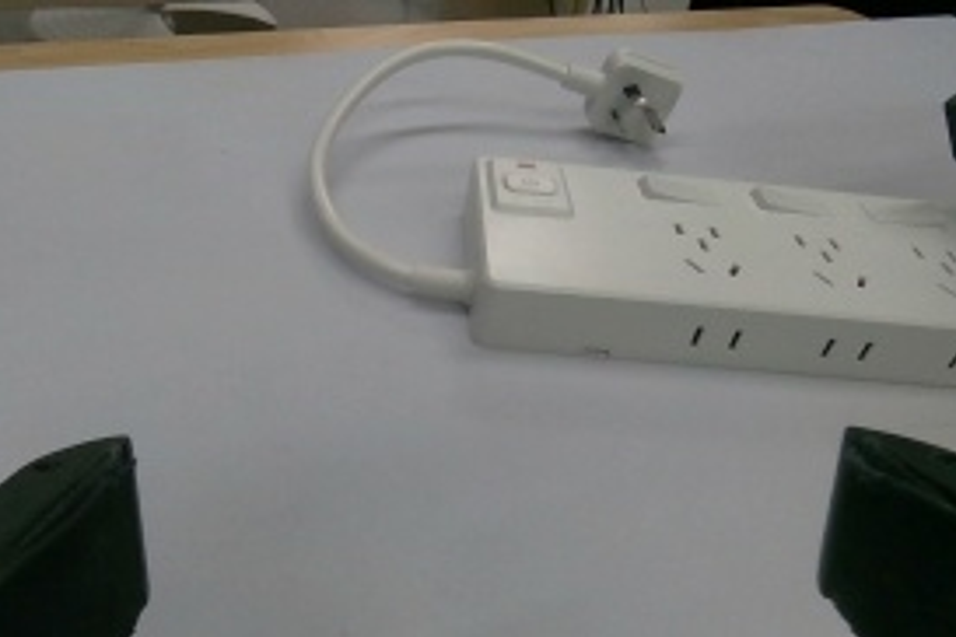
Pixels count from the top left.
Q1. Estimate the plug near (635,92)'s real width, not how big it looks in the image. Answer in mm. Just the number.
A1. 37

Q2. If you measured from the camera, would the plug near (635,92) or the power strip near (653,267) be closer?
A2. power strip

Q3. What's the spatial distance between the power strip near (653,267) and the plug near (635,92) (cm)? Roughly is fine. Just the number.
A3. 15

